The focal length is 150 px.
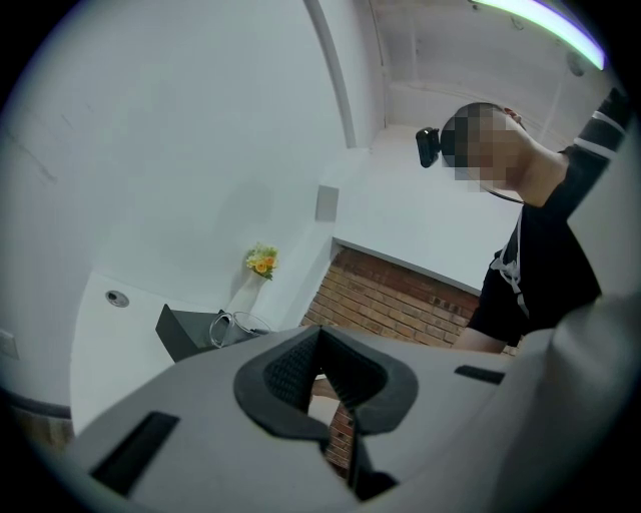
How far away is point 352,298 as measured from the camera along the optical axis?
0.915 metres

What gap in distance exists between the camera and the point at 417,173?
3.190ft

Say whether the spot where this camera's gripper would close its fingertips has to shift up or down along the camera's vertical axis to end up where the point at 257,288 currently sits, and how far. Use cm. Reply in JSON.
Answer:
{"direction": "down", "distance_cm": 7.8}

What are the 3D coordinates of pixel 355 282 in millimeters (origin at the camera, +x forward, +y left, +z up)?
(952, -220, -170)

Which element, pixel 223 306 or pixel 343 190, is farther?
pixel 343 190

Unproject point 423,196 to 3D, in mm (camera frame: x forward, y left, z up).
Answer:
(883, -701, 404)

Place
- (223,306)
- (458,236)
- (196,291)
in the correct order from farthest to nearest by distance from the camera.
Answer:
(458,236) > (223,306) > (196,291)

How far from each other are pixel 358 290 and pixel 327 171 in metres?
0.791

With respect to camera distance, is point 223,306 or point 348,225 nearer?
point 223,306

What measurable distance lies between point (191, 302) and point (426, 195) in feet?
4.620

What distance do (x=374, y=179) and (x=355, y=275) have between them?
29.15 inches

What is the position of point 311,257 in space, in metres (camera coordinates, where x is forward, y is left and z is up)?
(0.882, 0.052, -0.008)

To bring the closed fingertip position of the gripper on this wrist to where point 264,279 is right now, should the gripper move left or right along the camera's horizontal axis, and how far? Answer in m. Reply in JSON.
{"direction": "left", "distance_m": 0.235}

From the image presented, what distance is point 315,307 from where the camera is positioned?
954mm

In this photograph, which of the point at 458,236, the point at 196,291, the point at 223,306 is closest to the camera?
the point at 196,291

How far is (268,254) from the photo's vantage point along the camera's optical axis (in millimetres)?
568

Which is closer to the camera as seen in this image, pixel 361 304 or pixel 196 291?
pixel 196 291

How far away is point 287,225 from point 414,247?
2.345 ft

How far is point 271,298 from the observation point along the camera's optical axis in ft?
2.737

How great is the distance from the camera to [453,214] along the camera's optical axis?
77.1 centimetres

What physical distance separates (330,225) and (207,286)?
2.399 ft

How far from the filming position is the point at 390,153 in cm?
114.0

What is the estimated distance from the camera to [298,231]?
34.99 inches

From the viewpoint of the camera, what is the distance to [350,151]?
98.6 centimetres

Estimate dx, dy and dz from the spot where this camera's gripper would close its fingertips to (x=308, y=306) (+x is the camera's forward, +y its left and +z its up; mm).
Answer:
(861, 86, -281)

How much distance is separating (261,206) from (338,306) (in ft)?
2.329

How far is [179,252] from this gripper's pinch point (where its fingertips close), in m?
0.533
